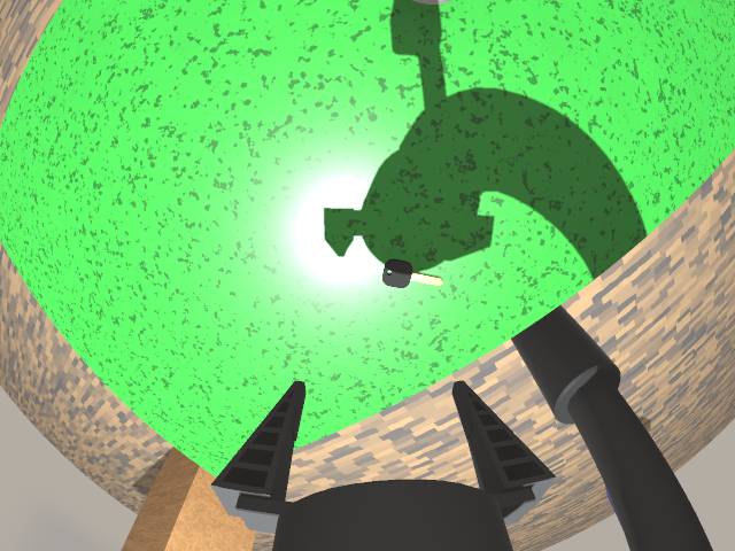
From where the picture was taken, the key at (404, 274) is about 24.5 cm away.
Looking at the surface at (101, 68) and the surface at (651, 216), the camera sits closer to the surface at (101, 68).
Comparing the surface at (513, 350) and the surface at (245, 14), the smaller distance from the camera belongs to the surface at (245, 14).
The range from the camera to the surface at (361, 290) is 25.4 cm.
